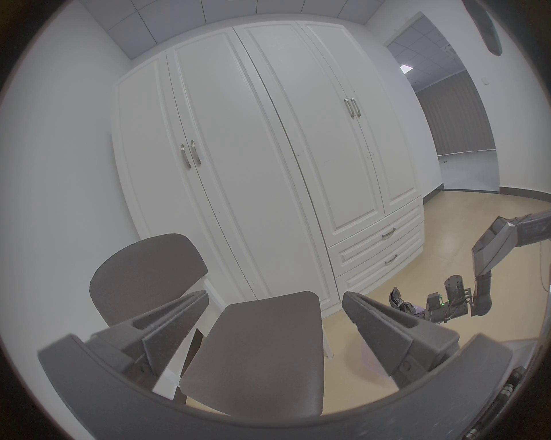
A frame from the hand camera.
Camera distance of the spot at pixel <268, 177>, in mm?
About 592 mm from the camera.

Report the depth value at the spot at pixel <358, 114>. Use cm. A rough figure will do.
60 cm from the camera.

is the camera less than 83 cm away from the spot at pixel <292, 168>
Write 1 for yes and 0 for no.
1

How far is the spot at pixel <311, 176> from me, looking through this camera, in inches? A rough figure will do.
Depth: 24 in.

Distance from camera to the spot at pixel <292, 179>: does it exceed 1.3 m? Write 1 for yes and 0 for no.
0

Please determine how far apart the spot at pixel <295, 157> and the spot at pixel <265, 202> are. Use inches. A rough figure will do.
Approximately 9 in.

